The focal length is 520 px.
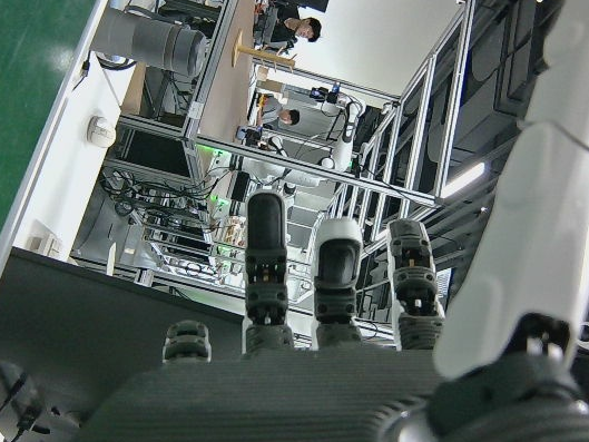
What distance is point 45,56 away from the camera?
23.6 centimetres

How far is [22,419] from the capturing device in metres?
0.649

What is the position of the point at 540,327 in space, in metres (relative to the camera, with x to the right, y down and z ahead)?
(0.039, 0.017, 0.082)

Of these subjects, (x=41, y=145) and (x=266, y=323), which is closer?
(x=266, y=323)

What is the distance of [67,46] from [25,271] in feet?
0.865

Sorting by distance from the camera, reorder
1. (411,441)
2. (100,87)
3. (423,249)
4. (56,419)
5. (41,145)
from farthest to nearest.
1. (100,87)
2. (56,419)
3. (41,145)
4. (423,249)
5. (411,441)

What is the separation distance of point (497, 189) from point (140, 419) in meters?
0.075

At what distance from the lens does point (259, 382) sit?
9.5 centimetres

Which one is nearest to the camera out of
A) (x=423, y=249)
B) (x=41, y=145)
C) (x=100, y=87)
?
(x=423, y=249)

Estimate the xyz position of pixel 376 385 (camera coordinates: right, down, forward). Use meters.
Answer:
(0.015, 0.030, 0.094)

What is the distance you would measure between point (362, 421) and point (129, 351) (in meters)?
0.449

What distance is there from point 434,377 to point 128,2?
1.081m

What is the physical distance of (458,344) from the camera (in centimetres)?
8.9

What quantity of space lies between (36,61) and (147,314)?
269mm

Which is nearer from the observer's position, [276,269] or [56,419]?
[276,269]

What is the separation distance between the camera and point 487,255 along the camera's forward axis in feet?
0.294

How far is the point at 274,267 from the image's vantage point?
0.225m

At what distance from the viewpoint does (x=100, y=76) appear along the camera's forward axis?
1.067 metres

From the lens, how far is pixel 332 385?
0.094 meters

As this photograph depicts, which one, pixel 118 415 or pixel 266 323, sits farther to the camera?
pixel 266 323

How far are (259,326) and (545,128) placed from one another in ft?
0.540

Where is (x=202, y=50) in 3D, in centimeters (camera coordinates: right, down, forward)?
(-15.1, -27.9, 84.2)

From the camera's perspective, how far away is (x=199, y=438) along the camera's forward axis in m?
0.082
